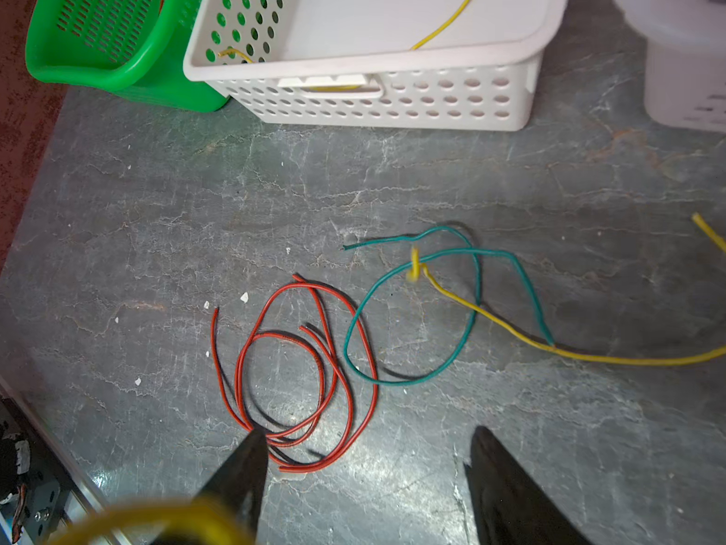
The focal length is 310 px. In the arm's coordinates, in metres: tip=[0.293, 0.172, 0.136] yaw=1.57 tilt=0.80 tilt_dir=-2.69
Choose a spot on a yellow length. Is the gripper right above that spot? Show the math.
Yellow length: at (647, 362)
Going straight down, the gripper lands at: (443, 399)
Offset right in the image ~ 0.108 m
Offset up in the image ~ 0.023 m
Image right, in the arm's axes = (cos(yaw), sin(yaw)) = (cos(1.57), sin(1.57)) = (0.001, 1.000)
Image up, in the arm's axes = (-sin(yaw), cos(yaw)) = (-1.000, 0.001)
Move = offset right * image right + offset up * image up = 0.108 * (0.001, 1.000) + 0.023 * (-1.000, 0.001) = (-0.023, 0.108) m
Target = tip + move = (0.293, 0.172) + (-0.023, 0.108) = (0.270, 0.280) m
Distance to move = sqrt((-0.023)**2 + 0.108**2) = 0.110 m
Lined up (within 0.02 m)? 0.110 >= 0.02, so no
